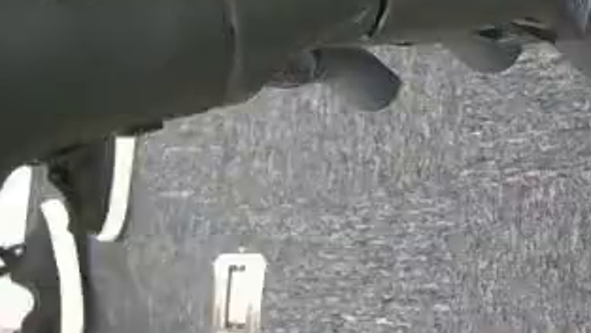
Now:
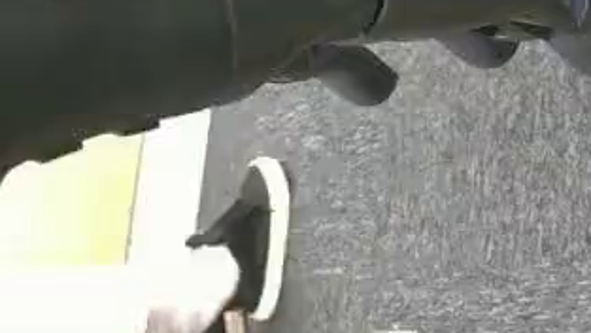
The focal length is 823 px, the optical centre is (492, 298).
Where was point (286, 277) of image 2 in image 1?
[133, 199]
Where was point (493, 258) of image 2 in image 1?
[334, 186]
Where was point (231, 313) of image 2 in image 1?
[75, 233]
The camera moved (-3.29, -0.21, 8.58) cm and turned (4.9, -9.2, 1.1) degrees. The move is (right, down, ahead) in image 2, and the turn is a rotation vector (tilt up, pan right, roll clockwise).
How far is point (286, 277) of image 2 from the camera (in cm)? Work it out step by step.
Match in image 1: (133, 199)
Lens distortion: small
Without the rotation = (133, 199) rotated by (-4.9, 9.2, -1.1) degrees = (282, 279)
Parallax in x = 282 - 286 = -4 px, too small to triangulate
Depth ≈ 134.0 cm
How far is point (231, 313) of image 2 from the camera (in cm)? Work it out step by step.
Match in image 1: (75, 233)
Lens distortion: small
Without the rotation = (75, 233) rotated by (-4.9, 9.2, -1.1) degrees = (230, 312)
Parallax in x = 230 - 231 = -1 px, too small to triangulate
Depth ≈ 142.7 cm
